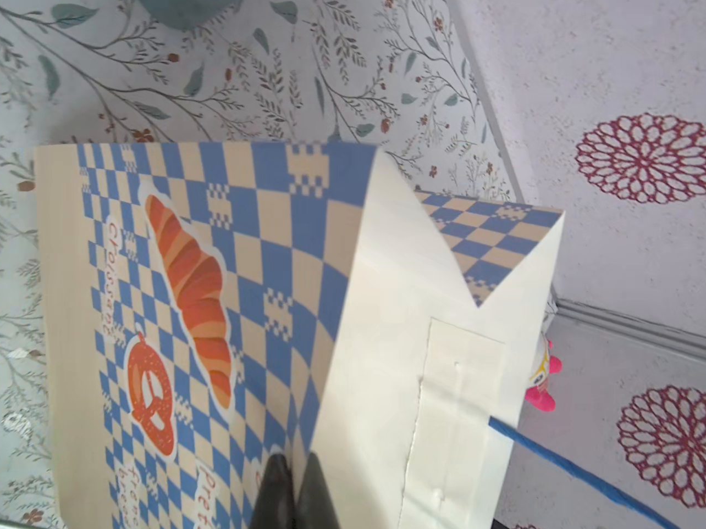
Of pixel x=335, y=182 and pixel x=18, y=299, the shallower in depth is pixel x=335, y=182.
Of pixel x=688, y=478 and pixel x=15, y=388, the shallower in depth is pixel x=15, y=388.
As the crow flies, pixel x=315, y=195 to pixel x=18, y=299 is 314 millimetres.
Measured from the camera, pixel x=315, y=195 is 74 millimetres away.
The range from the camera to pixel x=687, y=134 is 551 millimetres.
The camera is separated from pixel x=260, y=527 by 64 millimetres.
